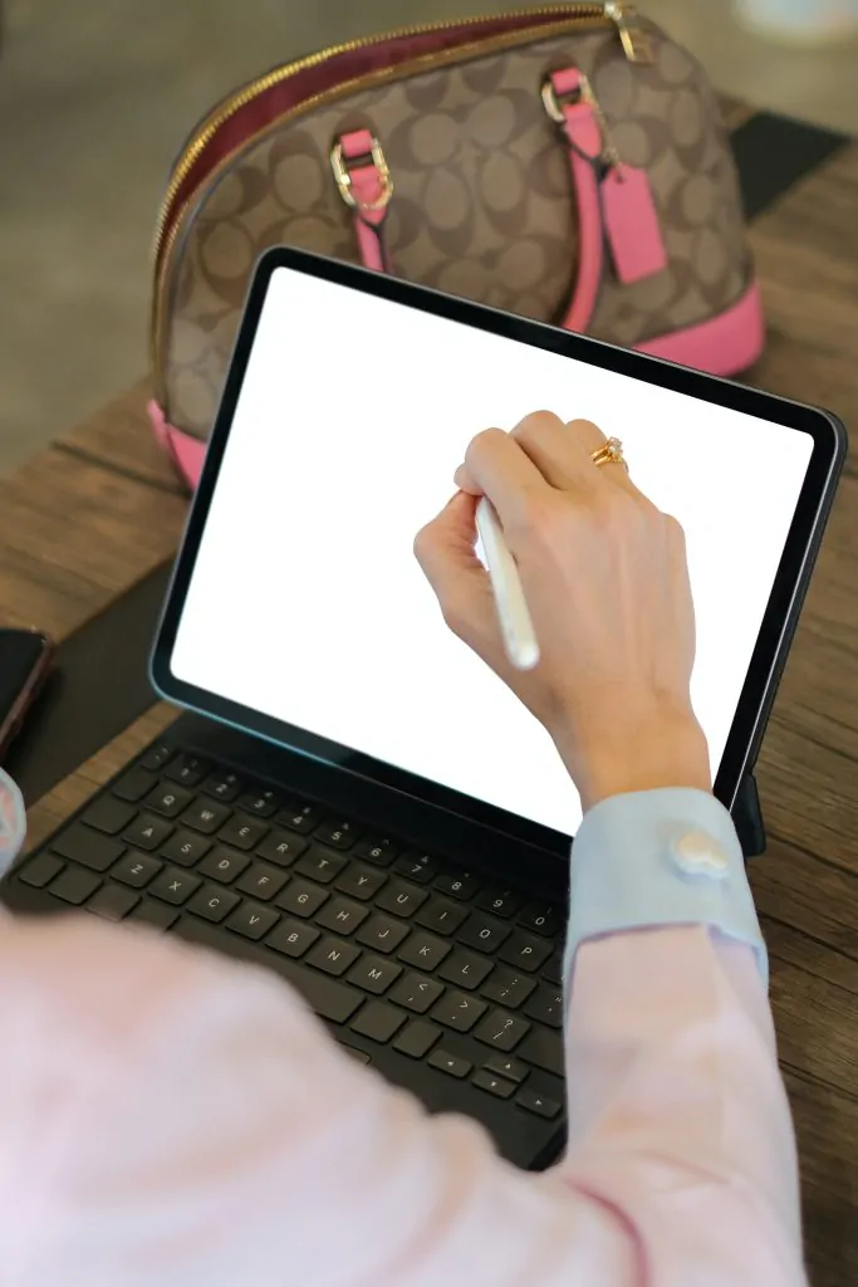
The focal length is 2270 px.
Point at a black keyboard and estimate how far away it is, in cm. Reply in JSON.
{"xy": [328, 920], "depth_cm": 92.2}
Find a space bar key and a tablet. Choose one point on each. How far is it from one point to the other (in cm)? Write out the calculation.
Space bar key: at (285, 968), depth ~ 90.6 cm
Tablet: at (383, 465), depth ~ 97.9 cm
Difference in the image plane ~ 21.0 cm
Depth difference = 97.9 - 90.6 = 7.3 cm
Distance = sqrt(difference in the image plane**2 + depth difference**2) = sqrt(21.0**2 + 7.3**2) = 22.2 cm
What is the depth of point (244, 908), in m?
0.927
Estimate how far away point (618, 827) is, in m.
0.770
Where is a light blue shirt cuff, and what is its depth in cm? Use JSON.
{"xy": [658, 870], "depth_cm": 75.7}
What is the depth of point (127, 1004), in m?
0.643
